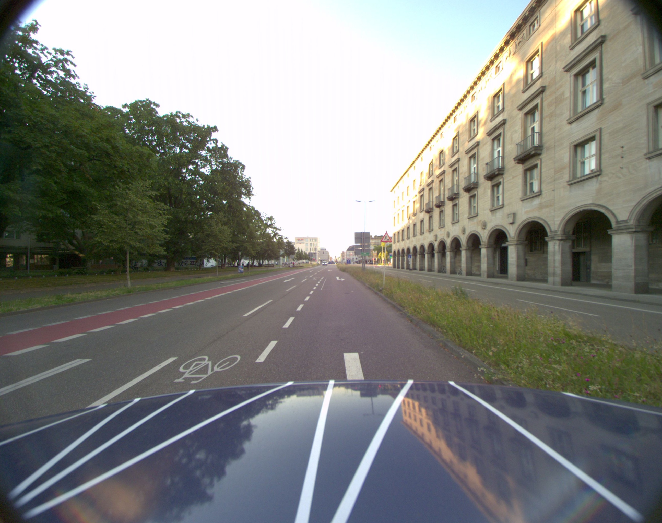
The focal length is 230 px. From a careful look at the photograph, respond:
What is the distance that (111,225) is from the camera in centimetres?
1317

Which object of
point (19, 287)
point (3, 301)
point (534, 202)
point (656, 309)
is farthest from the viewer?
point (534, 202)

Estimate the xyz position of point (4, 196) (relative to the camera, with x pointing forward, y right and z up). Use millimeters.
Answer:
(9407, -13265, 2716)

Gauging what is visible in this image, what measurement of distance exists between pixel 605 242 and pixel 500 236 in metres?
9.94

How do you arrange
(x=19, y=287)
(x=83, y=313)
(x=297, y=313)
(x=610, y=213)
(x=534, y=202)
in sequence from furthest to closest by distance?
1. (x=534, y=202)
2. (x=19, y=287)
3. (x=610, y=213)
4. (x=83, y=313)
5. (x=297, y=313)

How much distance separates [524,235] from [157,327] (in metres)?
23.8

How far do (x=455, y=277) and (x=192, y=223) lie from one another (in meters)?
29.6

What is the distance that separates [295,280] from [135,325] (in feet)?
51.2

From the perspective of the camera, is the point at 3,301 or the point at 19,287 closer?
the point at 3,301

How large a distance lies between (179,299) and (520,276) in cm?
2366

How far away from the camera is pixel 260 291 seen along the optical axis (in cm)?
1375

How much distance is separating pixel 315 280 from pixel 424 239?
2457 cm

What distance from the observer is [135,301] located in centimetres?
1104

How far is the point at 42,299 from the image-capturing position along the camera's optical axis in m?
10.8

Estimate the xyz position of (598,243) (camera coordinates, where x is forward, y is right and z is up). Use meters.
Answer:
(15.91, 18.24, 1.42)

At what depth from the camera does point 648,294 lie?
11807mm

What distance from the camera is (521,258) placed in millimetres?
18657

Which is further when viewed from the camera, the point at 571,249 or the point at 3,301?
the point at 571,249

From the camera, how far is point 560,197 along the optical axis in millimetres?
15055

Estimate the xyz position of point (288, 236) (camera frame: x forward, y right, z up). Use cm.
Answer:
(6567, -1232, 766)

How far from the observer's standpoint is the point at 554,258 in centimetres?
1554

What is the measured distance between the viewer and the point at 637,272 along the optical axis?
37.4ft

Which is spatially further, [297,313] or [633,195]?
[633,195]
